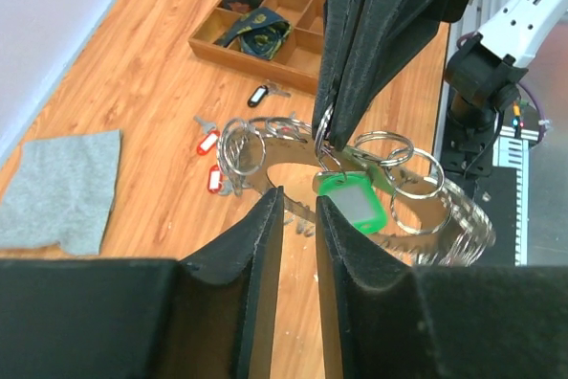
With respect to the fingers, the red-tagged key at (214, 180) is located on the left.
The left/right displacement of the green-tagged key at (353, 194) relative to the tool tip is 2.3 cm right.
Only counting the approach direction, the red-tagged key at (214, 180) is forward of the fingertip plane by 25.4 cm.
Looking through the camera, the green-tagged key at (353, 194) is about 15.3 cm away.
